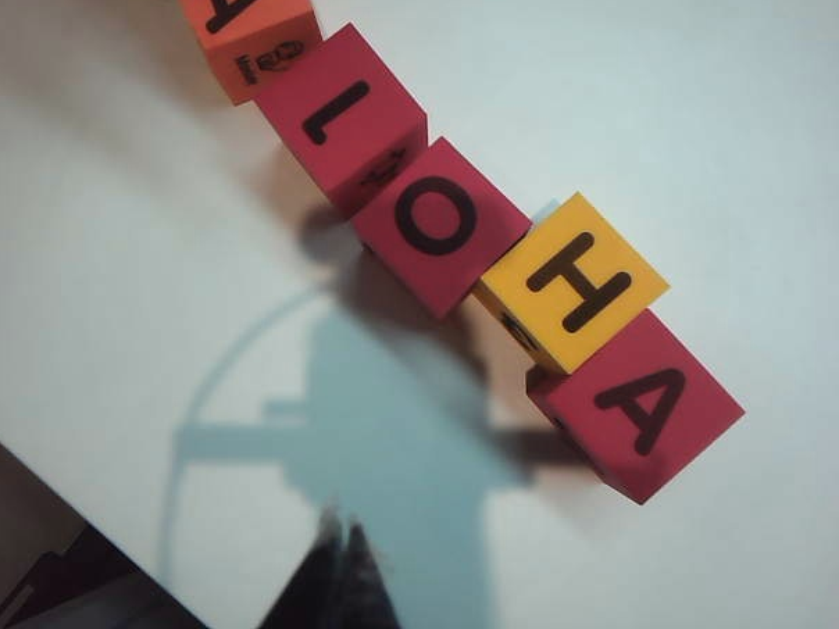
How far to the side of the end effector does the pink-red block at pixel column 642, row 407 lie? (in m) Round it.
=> right 0.09
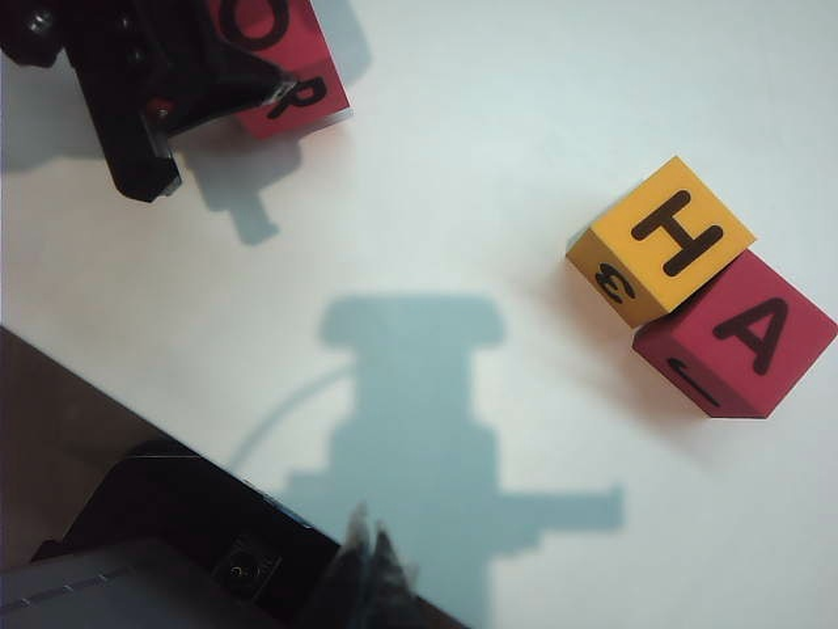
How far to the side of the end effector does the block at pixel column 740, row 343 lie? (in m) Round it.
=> right 0.13
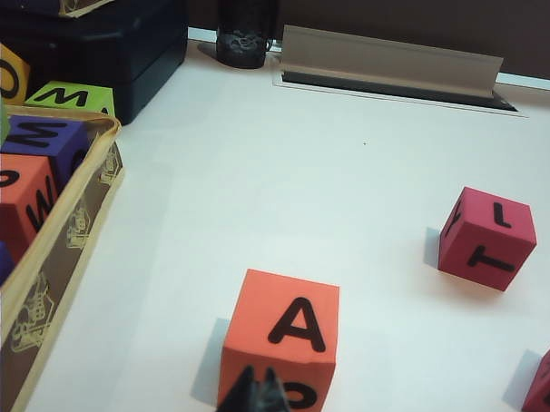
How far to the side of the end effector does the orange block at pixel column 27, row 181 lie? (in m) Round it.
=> left 0.15
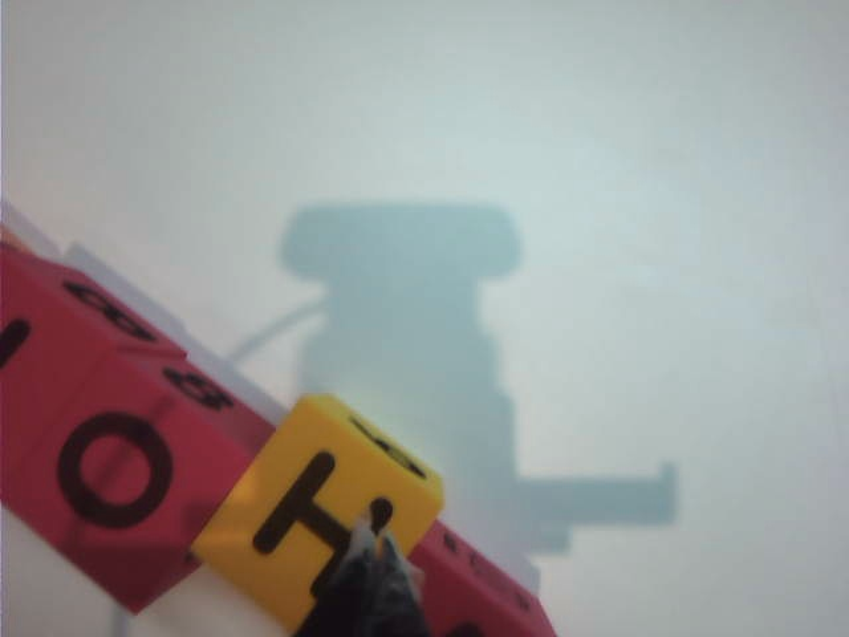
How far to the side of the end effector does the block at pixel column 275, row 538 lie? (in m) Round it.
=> left 0.03
